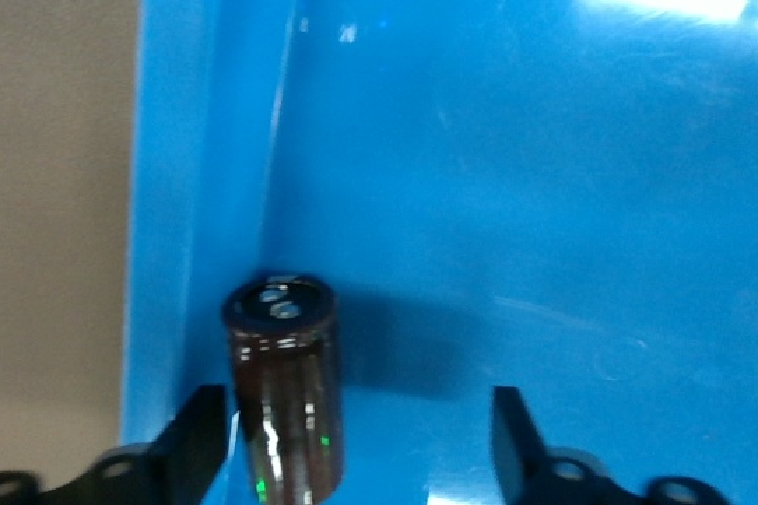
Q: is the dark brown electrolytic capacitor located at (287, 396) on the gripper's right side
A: No
